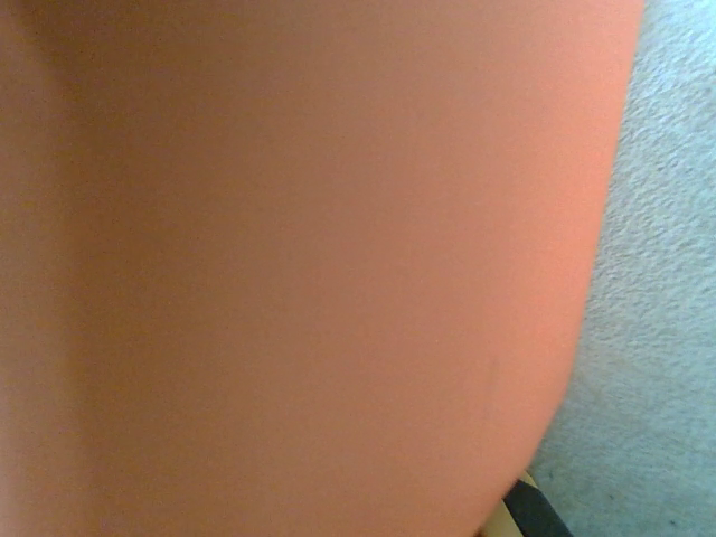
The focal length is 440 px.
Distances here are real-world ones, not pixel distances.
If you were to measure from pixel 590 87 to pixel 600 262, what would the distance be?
0.95 inches

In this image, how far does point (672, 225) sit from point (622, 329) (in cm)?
1.6

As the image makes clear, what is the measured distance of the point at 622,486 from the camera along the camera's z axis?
2.52 inches

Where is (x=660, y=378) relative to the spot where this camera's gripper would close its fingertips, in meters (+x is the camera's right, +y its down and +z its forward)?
(0.041, -0.018, -0.034)

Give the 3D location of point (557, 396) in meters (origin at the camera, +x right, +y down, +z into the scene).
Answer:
(0.032, 0.021, 0.070)

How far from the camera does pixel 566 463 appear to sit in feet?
0.225

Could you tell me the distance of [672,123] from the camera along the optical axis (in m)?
0.056

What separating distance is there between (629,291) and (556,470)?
3.1 centimetres

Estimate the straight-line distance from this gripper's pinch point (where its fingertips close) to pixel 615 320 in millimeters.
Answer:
55

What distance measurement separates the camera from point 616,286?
0.202ft

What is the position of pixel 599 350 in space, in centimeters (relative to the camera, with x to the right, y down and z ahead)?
(3.6, 1.2, 6.4)

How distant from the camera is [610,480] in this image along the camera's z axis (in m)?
0.065

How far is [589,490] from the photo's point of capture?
6.7 centimetres

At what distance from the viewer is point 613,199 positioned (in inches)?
2.39

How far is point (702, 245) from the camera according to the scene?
0.181 feet

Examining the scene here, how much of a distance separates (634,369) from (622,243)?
0.018 meters

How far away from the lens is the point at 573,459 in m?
0.068

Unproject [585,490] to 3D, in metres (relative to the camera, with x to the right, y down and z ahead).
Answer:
(0.035, 0.035, 0.067)

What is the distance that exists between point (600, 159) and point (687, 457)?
0.042 m
